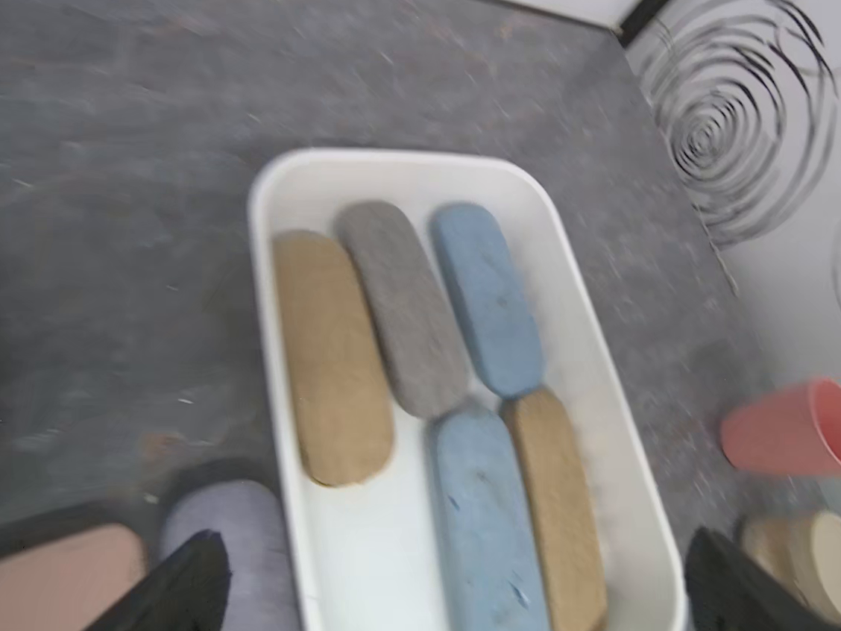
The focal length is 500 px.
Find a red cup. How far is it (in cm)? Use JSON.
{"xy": [794, 429], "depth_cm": 45.0}
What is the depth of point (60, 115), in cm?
34.6
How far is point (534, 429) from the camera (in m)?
0.38
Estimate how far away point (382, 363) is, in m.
0.34
